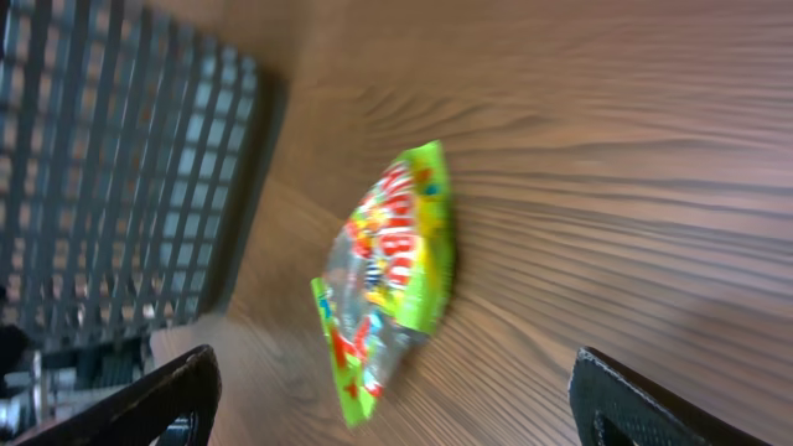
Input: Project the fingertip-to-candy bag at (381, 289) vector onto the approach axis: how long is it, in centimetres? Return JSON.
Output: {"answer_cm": 14.6}
